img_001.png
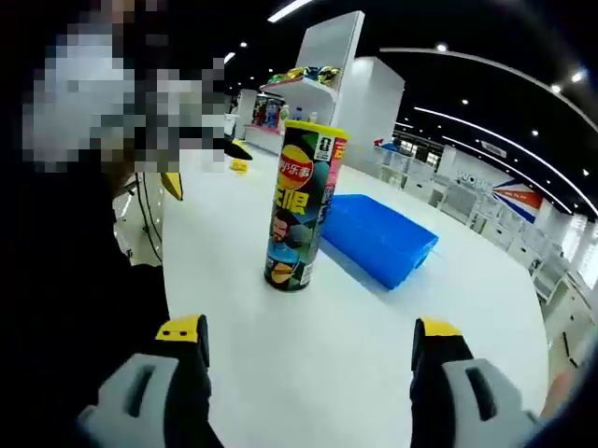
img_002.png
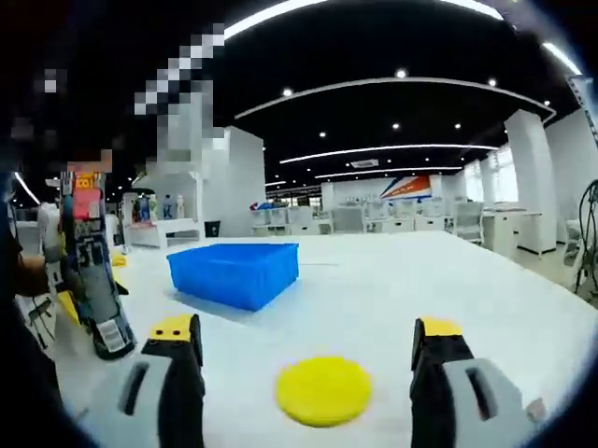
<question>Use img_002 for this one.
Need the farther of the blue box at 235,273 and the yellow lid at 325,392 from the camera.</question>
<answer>I'd go with the blue box.</answer>
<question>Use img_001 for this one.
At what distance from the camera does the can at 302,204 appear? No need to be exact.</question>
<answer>About 20 cm from the camera.</answer>
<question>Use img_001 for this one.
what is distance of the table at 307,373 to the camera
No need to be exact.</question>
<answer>The table at 307,373 sits about 16 cm away.</answer>
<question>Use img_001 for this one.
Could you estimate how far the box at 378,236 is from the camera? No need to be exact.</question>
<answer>The camera is 30 cm from the box at 378,236.</answer>
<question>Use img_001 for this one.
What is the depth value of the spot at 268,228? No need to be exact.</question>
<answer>Maybe 40 cm.</answer>
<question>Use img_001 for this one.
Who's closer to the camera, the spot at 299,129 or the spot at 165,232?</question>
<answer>It looks like the spot at 299,129 is nearer.</answer>
